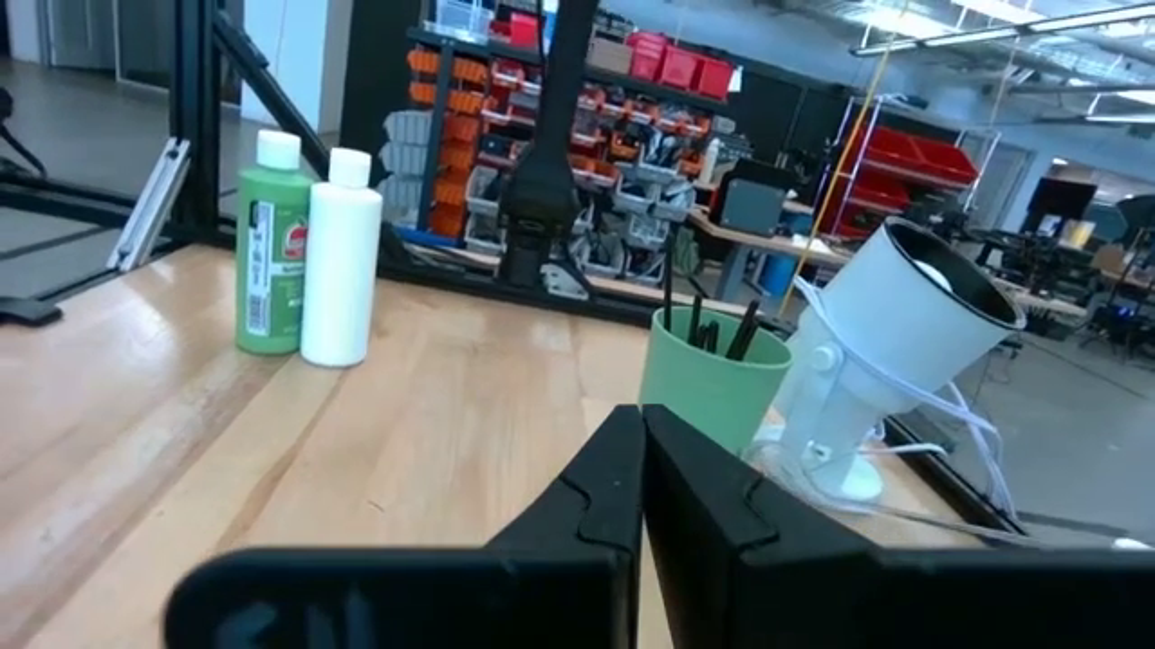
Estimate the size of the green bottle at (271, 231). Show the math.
True span ≈ 16.1 cm
Opposite edges: (262, 351), (280, 132)
Span in the image = √((280 − 262)² + (351 − 132)²) = 220 px
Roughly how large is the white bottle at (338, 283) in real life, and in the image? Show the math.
True span ≈ 16.3 cm
Opposite edges: (331, 367), (351, 149)
Span in the image = √((351 − 331)² + (367 − 149)²) = 219 px
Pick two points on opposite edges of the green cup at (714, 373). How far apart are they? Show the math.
True span ≈ 7.7 cm
Opposite edges: (650, 342), (771, 402)
Span in the image = √((771 − 650)² + (402 − 342)²) = 135 px
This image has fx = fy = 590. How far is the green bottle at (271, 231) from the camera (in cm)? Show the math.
Distance from the camera = focal length × true span ÷ span in the image = 590 × 16.1 ÷ 220 = 43.2 cm
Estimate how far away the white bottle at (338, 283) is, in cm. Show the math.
Distance from the camera = focal length × true span ÷ span in the image = 590 × 16.3 ÷ 219 = 43.9 cm
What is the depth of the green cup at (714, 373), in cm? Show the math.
Distance from the camera = focal length × true span ÷ span in the image = 590 × 7.7 ÷ 135 = 33.7 cm
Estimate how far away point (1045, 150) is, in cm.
472.4
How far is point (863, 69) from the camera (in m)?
4.729
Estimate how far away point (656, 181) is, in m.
2.164
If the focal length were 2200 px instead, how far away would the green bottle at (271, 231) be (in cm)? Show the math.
Distance from the camera = focal length × true span ÷ span in the image = 2200 × 16.1 ÷ 220 = 161.0 cm
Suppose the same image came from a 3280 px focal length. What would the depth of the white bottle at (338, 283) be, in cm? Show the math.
Distance from the camera = focal length × true span ÷ span in the image = 3280 × 16.3 ÷ 219 = 244.1 cm
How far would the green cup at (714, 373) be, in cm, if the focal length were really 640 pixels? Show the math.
Distance from the camera = focal length × true span ÷ span in the image = 640 × 7.7 ÷ 135 = 36.5 cm
